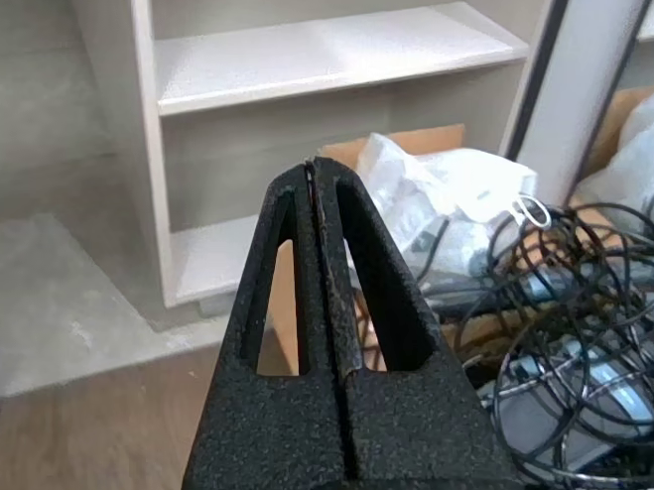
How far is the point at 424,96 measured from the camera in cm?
121.0

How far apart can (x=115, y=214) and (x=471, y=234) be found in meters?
0.740

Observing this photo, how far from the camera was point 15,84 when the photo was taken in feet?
5.221

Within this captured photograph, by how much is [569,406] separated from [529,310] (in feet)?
0.394

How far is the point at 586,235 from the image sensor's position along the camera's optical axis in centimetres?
83.0

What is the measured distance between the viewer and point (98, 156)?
139.5 centimetres

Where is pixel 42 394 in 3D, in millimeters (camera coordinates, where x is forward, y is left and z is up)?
(956, 438, -230)

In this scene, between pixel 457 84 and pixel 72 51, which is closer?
pixel 457 84

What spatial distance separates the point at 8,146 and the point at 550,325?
1.233m

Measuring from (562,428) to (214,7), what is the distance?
0.739 meters

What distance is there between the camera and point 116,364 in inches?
39.67

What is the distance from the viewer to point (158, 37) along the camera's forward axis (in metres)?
0.871

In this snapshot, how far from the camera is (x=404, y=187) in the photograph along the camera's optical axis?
685 millimetres

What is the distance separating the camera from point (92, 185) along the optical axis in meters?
1.325

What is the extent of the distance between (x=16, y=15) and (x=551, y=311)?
1864mm

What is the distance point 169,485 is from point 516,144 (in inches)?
29.23

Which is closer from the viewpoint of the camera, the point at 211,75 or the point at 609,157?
the point at 211,75

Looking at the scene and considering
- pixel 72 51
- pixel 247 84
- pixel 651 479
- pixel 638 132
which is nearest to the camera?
pixel 651 479

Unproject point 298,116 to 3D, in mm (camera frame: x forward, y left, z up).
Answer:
(1280, 60, 259)

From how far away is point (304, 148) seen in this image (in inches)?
50.66

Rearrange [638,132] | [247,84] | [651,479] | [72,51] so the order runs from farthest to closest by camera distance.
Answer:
1. [72,51]
2. [638,132]
3. [247,84]
4. [651,479]

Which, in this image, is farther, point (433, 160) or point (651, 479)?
point (433, 160)

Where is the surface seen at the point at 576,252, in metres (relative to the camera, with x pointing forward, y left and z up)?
(0.782, -0.288, -0.007)
